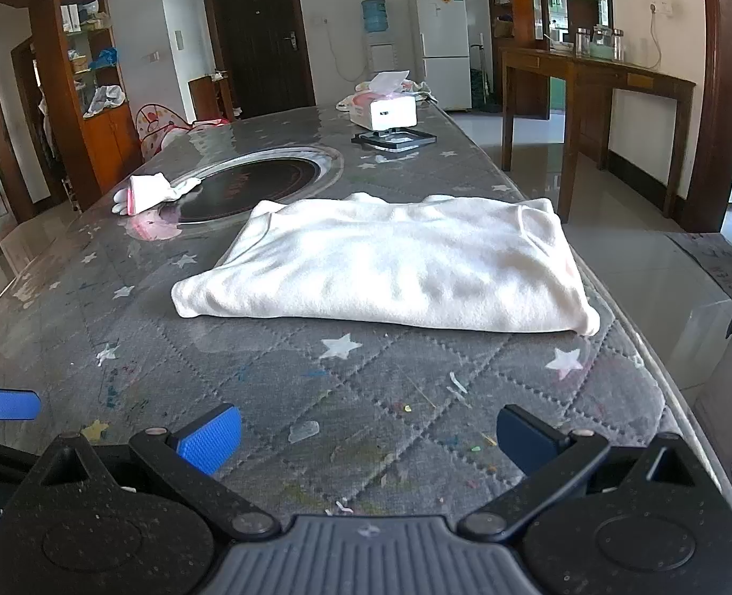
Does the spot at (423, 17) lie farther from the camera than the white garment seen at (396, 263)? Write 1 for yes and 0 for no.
1
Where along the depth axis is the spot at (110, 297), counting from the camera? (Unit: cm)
31.7 cm
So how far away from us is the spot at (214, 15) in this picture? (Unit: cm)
335.1 cm
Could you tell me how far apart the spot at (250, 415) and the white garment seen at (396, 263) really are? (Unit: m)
0.130 m
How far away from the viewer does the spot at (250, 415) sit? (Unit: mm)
198 mm
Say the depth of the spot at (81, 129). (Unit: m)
2.416 m
